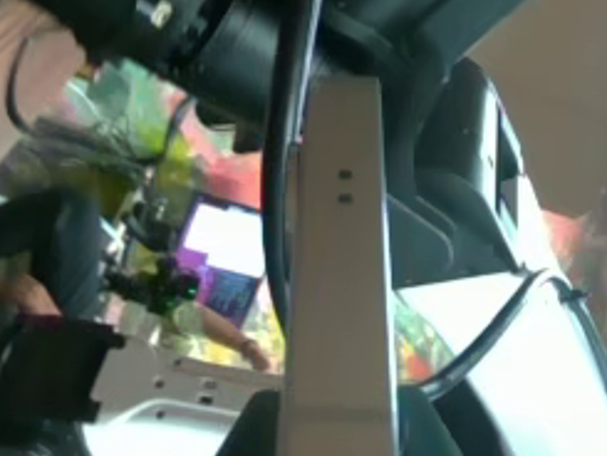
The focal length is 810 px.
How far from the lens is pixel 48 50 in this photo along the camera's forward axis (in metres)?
0.70

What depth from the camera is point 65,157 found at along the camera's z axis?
253.7cm

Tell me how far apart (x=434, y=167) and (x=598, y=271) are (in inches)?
112.33

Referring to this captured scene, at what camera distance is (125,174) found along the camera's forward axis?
8.208 ft

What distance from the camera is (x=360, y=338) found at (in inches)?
3.17

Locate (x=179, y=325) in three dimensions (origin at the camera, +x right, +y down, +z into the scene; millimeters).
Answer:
(-315, 246, 2113)

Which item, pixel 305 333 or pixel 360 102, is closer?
pixel 305 333

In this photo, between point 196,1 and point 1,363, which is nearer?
point 196,1

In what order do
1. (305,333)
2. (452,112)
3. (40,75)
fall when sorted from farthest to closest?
(40,75), (452,112), (305,333)

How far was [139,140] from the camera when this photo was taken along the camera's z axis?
257.2 centimetres

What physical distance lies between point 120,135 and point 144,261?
526 millimetres

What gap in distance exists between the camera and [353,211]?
0.309 ft

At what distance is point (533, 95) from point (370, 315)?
2.975ft

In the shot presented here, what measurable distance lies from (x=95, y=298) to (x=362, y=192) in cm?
200.0

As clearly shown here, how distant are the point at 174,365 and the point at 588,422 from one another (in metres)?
0.24

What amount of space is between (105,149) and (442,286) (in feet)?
7.83

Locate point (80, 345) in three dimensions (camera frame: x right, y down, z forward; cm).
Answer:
(-13.3, 6.9, 49.9)

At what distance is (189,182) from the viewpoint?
8.627ft

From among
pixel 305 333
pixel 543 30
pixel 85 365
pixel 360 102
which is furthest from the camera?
pixel 543 30

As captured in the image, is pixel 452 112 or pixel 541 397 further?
pixel 541 397

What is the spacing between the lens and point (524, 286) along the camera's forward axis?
11.55 inches

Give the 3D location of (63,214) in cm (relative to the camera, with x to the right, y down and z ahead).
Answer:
(-54.4, -3.5, 185.6)

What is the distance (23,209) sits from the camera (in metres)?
1.83
